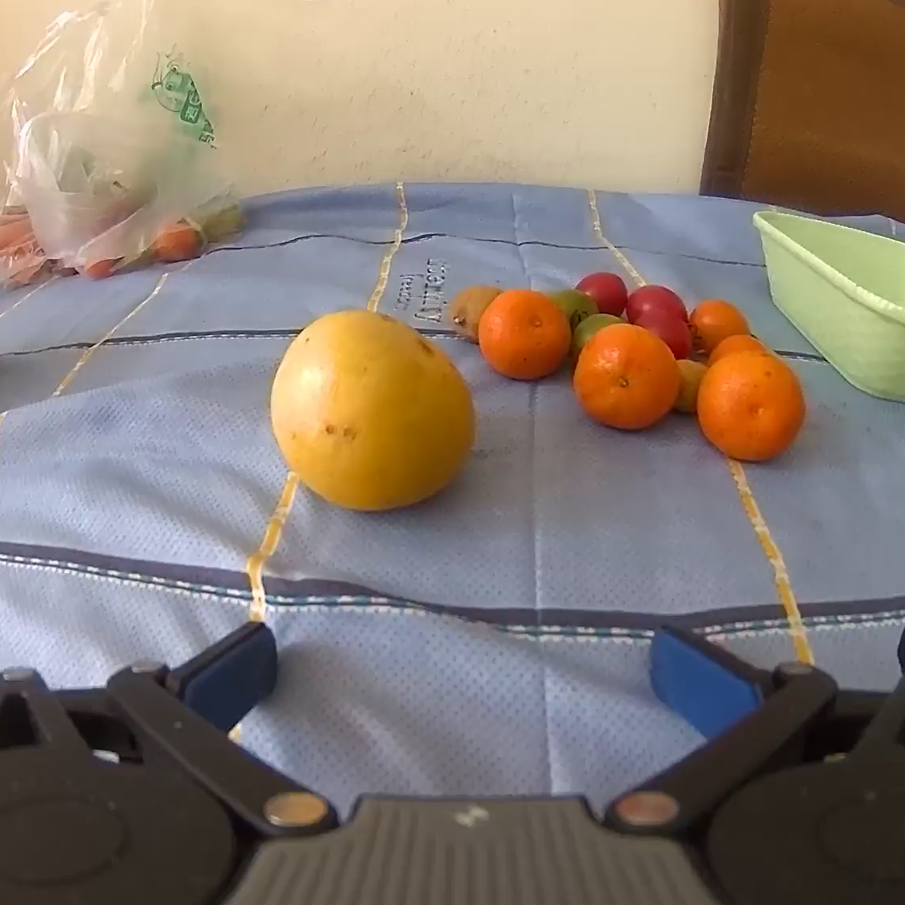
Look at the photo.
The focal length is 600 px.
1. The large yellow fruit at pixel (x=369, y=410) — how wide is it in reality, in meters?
0.061
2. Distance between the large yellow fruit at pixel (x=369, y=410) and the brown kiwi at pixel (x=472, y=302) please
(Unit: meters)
0.123
